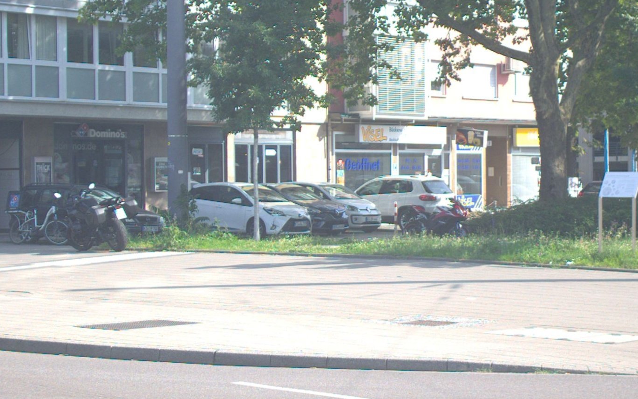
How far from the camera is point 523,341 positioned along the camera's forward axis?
12.9m

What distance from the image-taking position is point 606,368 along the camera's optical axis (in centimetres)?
1152

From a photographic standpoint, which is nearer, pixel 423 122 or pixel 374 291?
pixel 374 291

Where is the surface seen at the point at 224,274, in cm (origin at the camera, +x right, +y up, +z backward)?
(-122, -96, -2062)

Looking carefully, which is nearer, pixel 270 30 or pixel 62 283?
pixel 62 283

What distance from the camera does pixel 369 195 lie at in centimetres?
4553

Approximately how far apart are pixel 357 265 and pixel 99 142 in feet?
86.7

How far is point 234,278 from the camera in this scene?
1998 cm

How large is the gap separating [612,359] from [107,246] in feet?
47.5

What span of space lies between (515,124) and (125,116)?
2057 centimetres

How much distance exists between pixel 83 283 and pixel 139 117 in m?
27.2

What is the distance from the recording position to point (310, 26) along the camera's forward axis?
30.6 meters

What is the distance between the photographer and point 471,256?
22703mm

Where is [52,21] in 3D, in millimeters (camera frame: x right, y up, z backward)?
(-7010, 4646, -42009)

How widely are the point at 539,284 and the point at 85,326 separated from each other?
6556 millimetres

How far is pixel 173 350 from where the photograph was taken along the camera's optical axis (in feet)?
40.9

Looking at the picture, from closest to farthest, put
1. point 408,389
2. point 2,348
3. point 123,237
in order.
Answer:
point 408,389
point 2,348
point 123,237

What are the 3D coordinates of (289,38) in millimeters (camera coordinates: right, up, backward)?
(-552, 3036, -30432)

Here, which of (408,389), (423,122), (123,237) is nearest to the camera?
(408,389)

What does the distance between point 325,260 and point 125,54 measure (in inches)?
891

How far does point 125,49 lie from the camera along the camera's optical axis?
43.8m

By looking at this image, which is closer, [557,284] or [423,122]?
[557,284]

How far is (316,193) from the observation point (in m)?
41.6
